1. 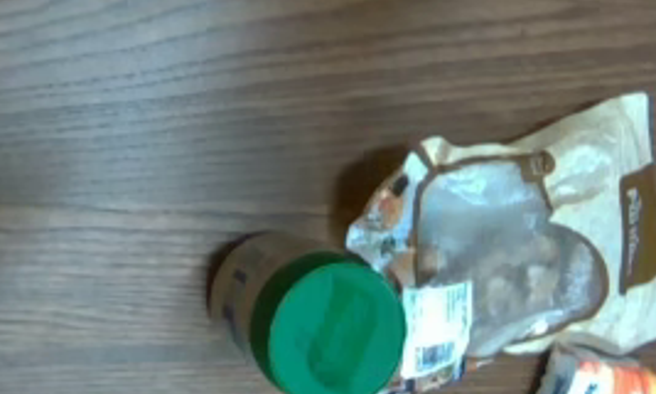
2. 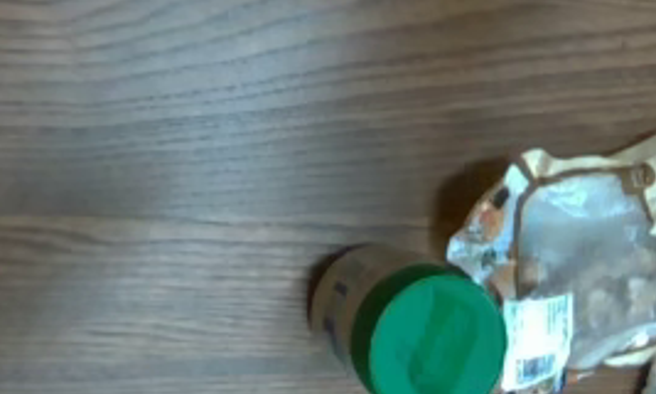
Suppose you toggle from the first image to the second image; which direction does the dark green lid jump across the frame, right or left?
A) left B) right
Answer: B
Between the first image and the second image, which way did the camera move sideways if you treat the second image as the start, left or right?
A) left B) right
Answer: B
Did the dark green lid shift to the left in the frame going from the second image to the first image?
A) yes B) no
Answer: A
